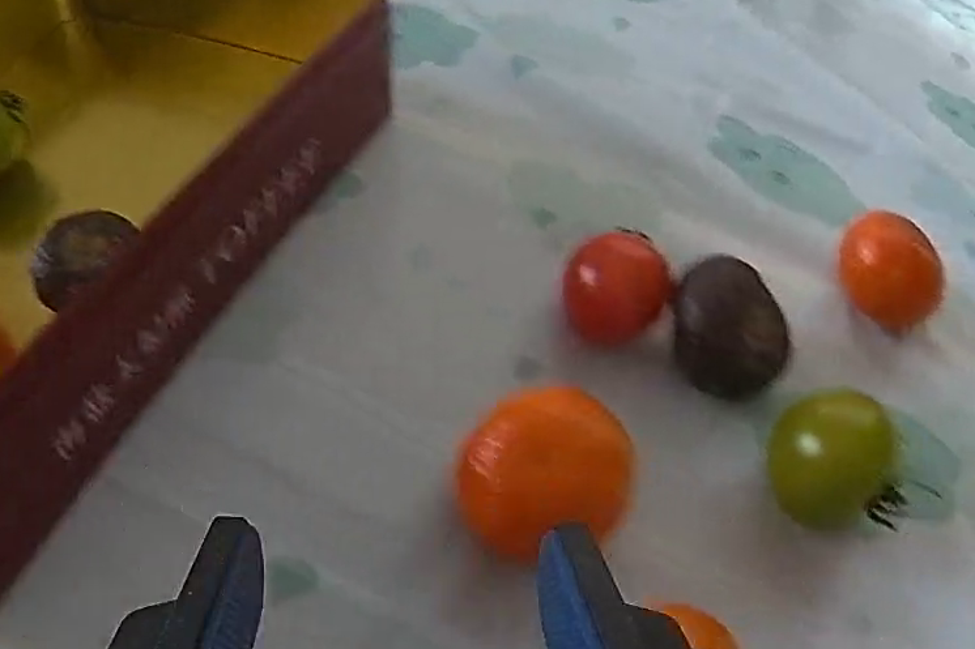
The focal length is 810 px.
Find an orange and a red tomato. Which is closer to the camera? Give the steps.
Orange: pixel (548, 457), depth ≈ 16.7 cm
Red tomato: pixel (613, 286), depth ≈ 20.7 cm
Compare the depths: 16.7 < 20.7
Answer: orange
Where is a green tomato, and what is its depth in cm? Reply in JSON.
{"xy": [831, 445], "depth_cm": 16.8}
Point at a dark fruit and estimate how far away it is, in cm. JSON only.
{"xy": [729, 321], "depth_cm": 19.7}
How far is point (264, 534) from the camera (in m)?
0.190
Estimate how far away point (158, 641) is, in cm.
8.7
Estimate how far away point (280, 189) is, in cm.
23.2
